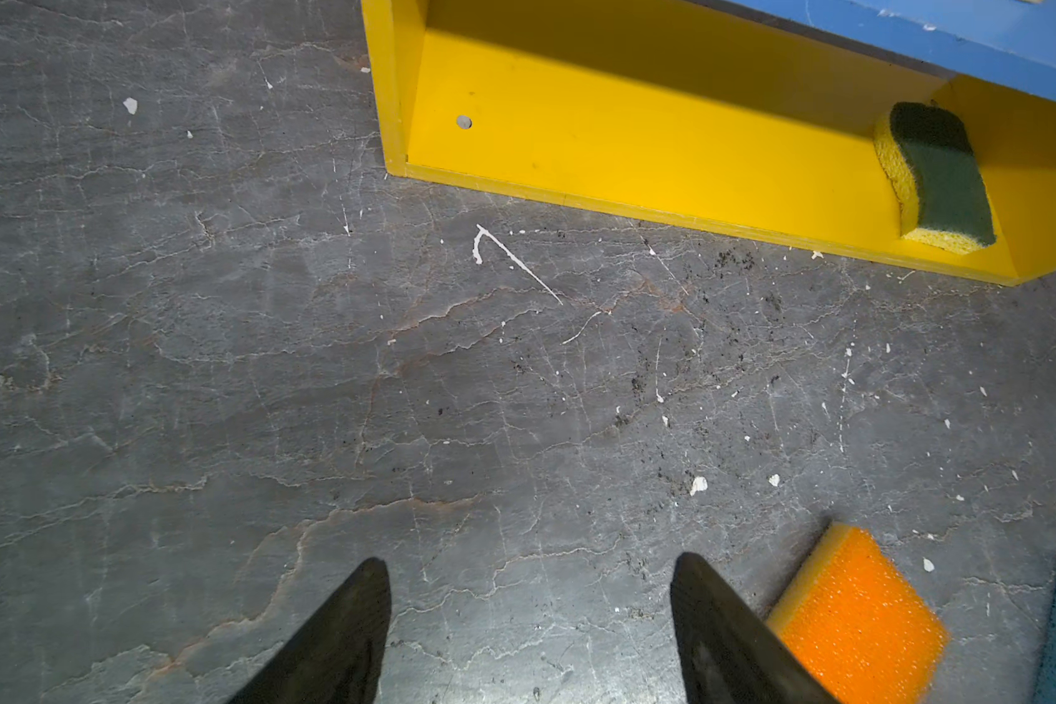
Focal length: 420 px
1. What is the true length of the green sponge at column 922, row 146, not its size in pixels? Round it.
12 cm
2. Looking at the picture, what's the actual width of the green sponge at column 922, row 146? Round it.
6 cm
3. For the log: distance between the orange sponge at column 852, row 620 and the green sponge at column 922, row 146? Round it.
33 cm
